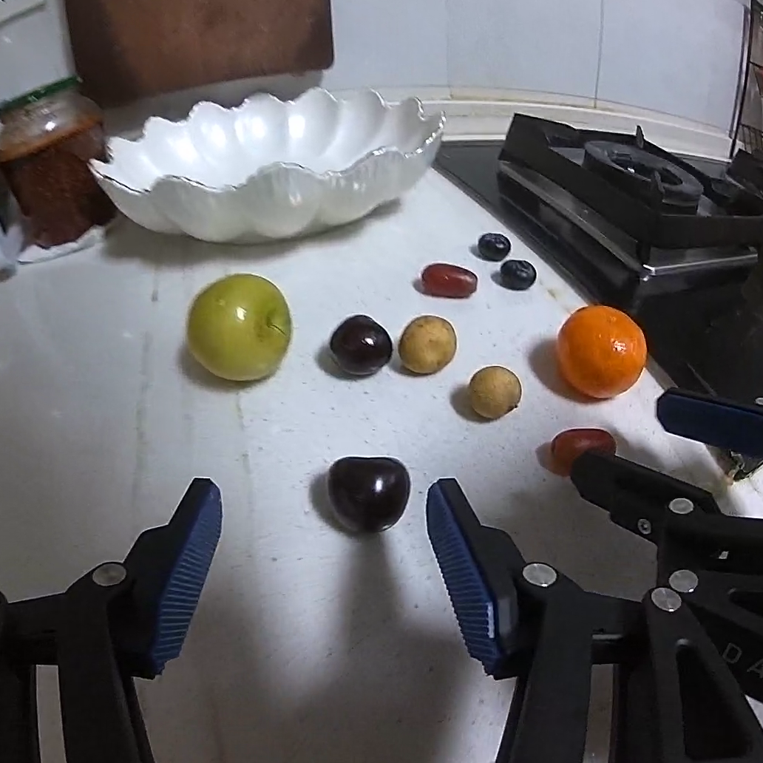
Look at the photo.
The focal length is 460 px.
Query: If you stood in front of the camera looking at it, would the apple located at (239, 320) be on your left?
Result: no
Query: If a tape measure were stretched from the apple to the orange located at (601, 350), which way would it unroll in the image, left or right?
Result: right
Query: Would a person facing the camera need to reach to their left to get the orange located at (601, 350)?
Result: yes
